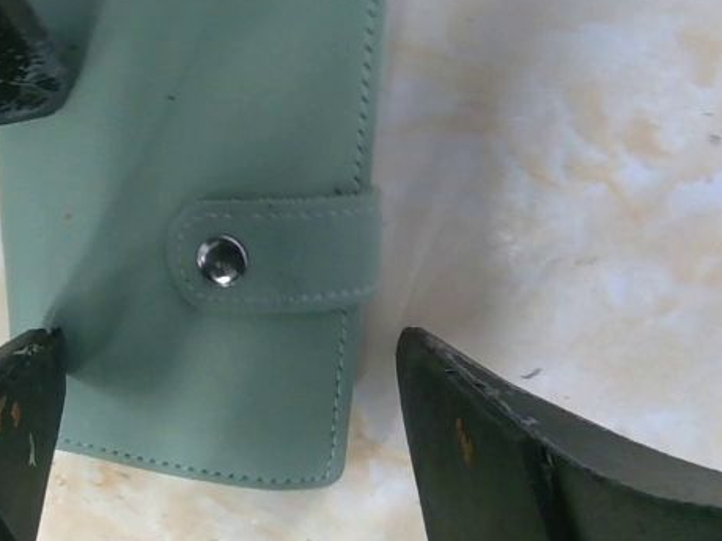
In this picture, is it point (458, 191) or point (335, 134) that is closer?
point (335, 134)

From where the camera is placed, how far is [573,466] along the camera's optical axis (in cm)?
8.1

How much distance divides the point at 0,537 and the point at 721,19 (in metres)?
0.16

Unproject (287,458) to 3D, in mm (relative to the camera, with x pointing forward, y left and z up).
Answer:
(146, 16, -40)

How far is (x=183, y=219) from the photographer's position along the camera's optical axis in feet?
0.43

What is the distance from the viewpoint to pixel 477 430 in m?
0.10

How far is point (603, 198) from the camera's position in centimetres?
15.0

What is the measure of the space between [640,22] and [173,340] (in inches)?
4.40

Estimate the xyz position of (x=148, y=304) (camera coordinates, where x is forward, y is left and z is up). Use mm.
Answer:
(137, 44, -7)

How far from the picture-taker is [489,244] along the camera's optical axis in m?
0.15

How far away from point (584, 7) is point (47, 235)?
0.12 m

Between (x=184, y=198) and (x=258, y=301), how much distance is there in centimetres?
2.5

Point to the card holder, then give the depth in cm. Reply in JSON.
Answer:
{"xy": [206, 118], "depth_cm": 12.6}

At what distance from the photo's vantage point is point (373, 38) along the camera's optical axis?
12.4 cm

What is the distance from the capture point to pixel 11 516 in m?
0.10

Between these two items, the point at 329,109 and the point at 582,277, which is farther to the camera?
the point at 582,277

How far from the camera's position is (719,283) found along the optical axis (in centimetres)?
15.6

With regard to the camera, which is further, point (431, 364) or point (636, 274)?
point (636, 274)
